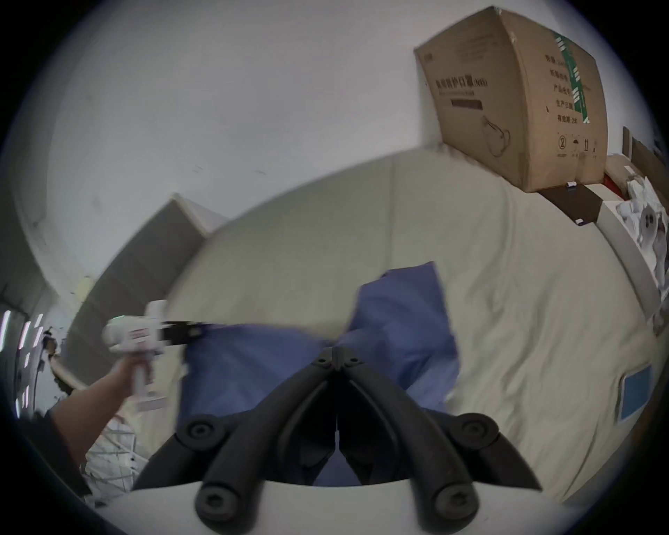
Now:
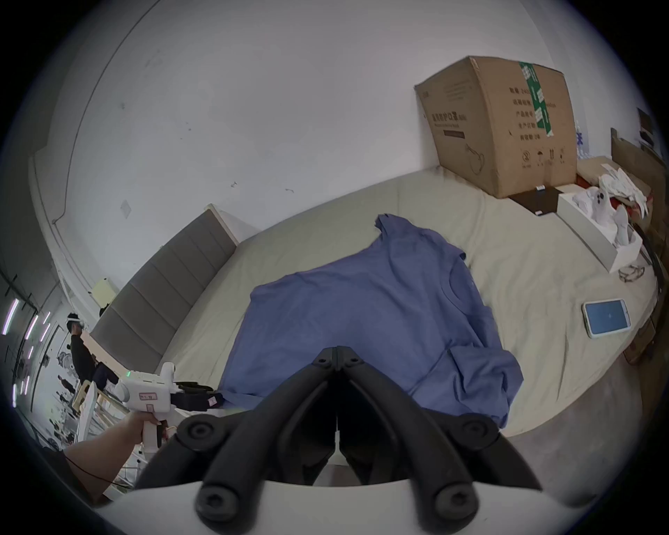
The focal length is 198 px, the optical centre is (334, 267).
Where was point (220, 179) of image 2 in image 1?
[183, 165]
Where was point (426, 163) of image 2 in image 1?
[426, 139]
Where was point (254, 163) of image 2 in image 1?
[218, 142]
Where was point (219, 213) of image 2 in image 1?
[185, 202]
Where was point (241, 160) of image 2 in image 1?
[204, 141]
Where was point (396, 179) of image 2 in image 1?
[389, 157]
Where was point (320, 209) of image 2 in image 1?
[296, 194]
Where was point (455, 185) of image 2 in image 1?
[468, 169]
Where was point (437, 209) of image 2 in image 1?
[447, 201]
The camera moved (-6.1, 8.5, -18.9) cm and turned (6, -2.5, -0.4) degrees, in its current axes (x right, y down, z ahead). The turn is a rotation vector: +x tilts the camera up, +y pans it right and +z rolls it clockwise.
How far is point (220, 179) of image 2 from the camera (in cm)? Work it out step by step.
Match in image 1: (183, 165)
Lens distortion: too large to triangulate
Depth by eye ≈ 112.6 cm
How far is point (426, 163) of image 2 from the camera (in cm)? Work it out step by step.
Match in image 1: (426, 139)
Lens distortion: too large to triangulate
Depth by eye ≈ 98.6 cm
